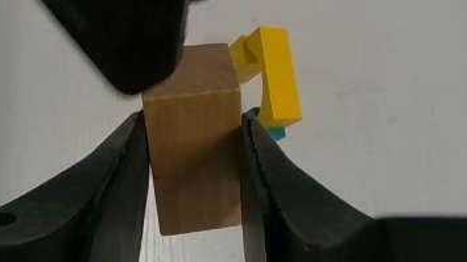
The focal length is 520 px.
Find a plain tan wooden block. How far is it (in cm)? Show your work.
Pixel: (193, 109)
Edges: (149, 144), (241, 132)
Apparent span = √((241 − 149)² + (144 − 132)²) = 93 px
Real span ≈ 2.4 cm
Distance from the camera = focal length × real span / apparent span = 520 × 2.4 / 93 = 13.4 cm
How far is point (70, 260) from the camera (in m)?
0.066
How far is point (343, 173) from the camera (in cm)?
47.2
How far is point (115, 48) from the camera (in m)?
0.093
